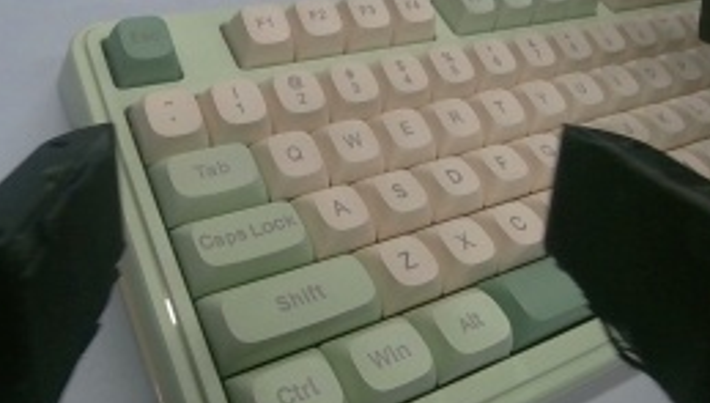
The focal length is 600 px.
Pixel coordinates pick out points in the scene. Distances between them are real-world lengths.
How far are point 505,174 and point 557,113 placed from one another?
41 mm

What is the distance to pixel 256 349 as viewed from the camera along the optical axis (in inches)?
5.04

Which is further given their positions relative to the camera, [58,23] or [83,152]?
[58,23]

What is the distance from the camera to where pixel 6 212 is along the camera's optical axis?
2.57 inches

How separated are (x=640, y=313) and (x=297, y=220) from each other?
82mm

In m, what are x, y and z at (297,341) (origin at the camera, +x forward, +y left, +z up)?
(0.134, 0.013, -0.031)

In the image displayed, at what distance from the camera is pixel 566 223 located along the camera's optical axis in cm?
9.9

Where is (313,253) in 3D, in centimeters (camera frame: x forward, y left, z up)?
(15.0, 1.1, -1.3)

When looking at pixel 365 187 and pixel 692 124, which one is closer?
pixel 365 187

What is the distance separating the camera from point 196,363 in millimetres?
127

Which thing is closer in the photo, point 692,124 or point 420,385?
point 420,385

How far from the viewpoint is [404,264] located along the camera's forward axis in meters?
0.151

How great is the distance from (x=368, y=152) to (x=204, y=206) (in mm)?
50

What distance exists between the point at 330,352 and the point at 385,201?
44 millimetres

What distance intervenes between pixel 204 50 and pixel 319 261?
0.247 ft

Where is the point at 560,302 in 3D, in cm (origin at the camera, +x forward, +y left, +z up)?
(16.2, -5.1, -2.5)

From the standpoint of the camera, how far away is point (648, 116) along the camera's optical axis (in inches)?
8.62

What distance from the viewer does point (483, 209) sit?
0.175 m

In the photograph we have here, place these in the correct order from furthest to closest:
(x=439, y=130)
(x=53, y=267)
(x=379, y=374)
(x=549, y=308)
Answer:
(x=439, y=130) → (x=549, y=308) → (x=379, y=374) → (x=53, y=267)

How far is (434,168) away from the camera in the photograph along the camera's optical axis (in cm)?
17.3

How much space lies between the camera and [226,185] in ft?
0.477

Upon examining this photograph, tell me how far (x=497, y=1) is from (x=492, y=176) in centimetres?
8.4

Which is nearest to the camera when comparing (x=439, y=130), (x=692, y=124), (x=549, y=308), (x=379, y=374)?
(x=379, y=374)
